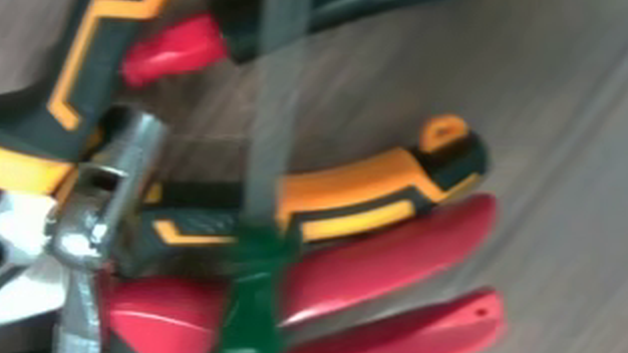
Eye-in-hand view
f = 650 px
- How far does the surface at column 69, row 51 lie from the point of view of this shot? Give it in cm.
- 13.1cm
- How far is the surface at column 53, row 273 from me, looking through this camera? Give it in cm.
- 16.9cm
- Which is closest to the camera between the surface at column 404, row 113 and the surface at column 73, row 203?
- the surface at column 73, row 203
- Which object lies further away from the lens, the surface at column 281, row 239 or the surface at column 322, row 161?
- the surface at column 322, row 161
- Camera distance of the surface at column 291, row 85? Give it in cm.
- 16.7cm
